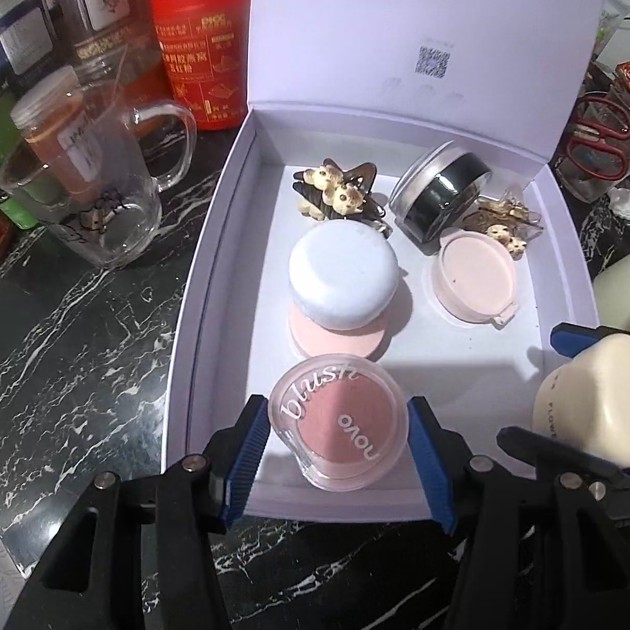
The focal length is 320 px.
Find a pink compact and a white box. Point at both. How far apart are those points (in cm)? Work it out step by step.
Pink compact: at (338, 411), depth: about 11.5 cm
White box: at (335, 85), depth: about 14.4 cm
Gap across the image: about 16.7 cm
Depth gap = 14.4 - 11.5 = 2.9 cm
Distance = sqrt(gap across the image^2 + depth gap^2) = sqrt(16.7^2 + 2.9^2) = 16.9 cm
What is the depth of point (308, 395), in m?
0.12
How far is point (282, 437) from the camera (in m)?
0.12
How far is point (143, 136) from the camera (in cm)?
19.1
